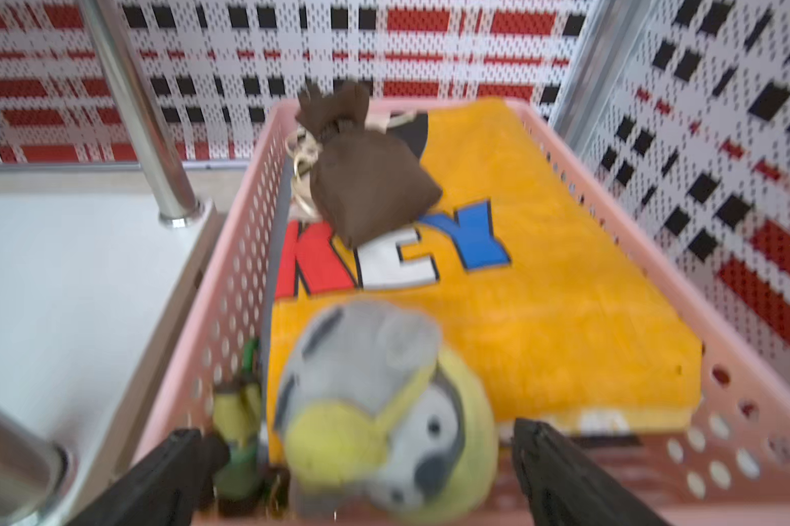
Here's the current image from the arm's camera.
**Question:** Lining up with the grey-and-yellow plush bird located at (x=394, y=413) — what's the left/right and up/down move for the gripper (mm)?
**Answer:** Approximately 11 mm to the right and 4 mm up.

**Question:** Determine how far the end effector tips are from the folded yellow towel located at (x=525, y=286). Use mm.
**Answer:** It measures 132 mm.

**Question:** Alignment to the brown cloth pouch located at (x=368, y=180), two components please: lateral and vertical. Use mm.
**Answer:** The offset is 6 mm to the right and 34 mm up.

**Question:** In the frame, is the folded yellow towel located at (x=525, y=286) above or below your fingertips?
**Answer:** In the frame, the folded yellow towel located at (x=525, y=286) is above the fingertips.

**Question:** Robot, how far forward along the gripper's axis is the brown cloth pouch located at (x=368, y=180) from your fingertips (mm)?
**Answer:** Close to 147 mm.

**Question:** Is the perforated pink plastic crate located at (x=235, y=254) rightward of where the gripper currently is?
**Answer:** No

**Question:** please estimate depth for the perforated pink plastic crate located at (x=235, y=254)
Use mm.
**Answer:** 207 mm from the camera.

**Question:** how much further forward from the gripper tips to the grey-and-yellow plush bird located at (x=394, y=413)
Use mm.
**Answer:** 9 mm or so.

